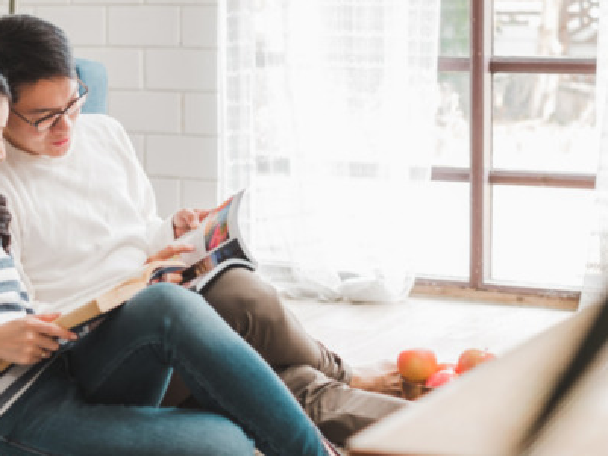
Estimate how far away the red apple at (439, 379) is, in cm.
269.0
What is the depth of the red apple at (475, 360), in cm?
275.4
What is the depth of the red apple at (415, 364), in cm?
270.9
